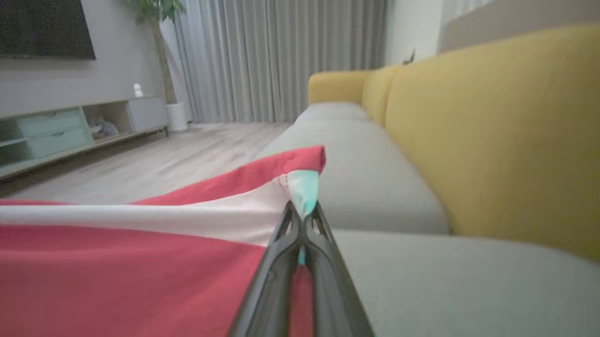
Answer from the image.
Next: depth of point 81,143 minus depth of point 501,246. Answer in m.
1.49

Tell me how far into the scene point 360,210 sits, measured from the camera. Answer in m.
0.50

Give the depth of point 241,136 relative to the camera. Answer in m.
2.69

